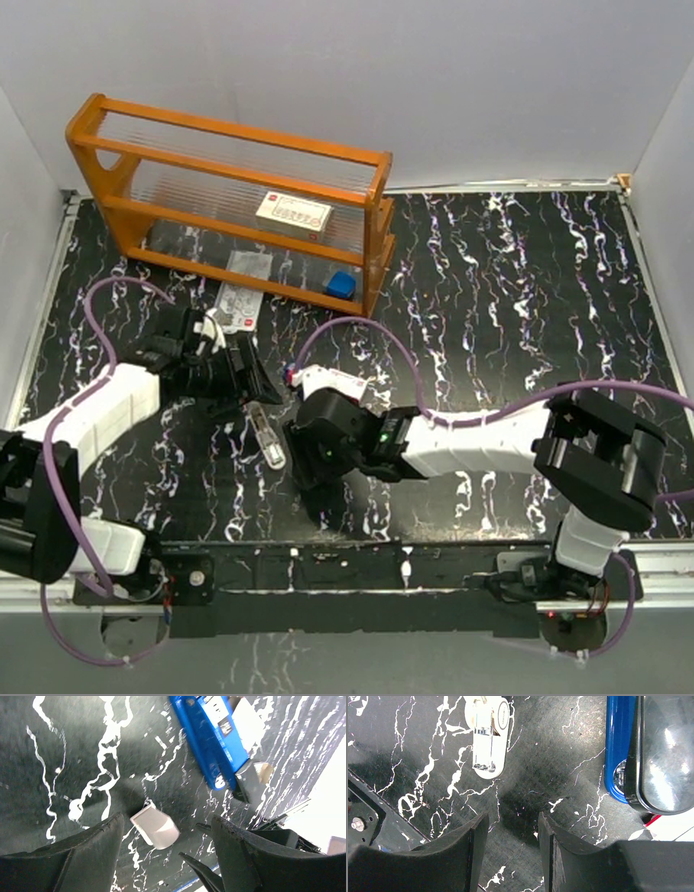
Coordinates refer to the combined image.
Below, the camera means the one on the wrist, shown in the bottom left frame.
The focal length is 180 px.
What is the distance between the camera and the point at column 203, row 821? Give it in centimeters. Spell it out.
twenty-nine centimetres
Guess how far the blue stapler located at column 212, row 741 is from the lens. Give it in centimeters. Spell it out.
sixteen centimetres
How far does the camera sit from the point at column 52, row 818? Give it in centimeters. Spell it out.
fourteen centimetres
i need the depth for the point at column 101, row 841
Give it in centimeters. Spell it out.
ten centimetres
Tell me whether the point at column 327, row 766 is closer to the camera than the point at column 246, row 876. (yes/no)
no
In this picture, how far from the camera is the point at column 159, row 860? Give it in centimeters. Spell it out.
twenty-seven centimetres
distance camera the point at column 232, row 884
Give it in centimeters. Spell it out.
ten centimetres
